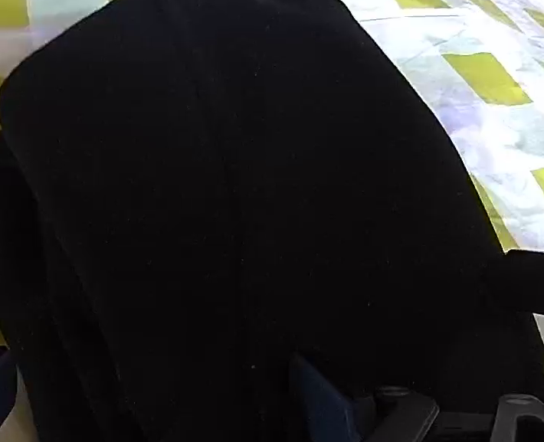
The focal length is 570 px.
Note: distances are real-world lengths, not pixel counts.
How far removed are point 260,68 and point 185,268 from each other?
8.3 centimetres

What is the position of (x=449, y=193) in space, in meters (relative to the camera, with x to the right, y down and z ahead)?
(0.064, -0.010, 0.199)

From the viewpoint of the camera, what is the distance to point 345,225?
178 mm

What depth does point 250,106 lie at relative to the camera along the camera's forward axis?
0.187 metres

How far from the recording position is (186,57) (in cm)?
18.9

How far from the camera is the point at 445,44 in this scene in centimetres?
39.1

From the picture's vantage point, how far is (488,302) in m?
0.184

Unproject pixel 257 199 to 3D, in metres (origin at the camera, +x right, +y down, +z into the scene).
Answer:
(-0.004, -0.006, 0.170)

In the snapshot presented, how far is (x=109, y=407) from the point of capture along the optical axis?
161 mm

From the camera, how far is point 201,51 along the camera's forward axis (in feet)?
0.633

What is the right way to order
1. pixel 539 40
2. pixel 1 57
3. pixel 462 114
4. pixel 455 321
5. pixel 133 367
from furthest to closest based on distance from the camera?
pixel 539 40
pixel 462 114
pixel 1 57
pixel 455 321
pixel 133 367

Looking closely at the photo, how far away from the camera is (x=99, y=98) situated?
0.559ft

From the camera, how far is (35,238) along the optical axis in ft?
0.638

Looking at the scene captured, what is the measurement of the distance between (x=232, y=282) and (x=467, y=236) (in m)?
0.089

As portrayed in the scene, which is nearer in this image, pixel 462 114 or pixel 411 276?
pixel 411 276

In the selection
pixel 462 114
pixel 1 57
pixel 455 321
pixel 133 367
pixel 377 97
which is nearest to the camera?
pixel 133 367

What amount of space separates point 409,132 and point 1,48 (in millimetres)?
221

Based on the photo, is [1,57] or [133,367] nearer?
[133,367]

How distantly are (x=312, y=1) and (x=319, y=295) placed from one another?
162 mm

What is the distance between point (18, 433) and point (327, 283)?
0.349 feet

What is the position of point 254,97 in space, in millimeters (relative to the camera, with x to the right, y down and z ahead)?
(-5, -41, 190)

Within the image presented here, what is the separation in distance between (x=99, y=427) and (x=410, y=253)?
0.363 feet

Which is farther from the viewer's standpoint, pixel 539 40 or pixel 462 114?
pixel 539 40
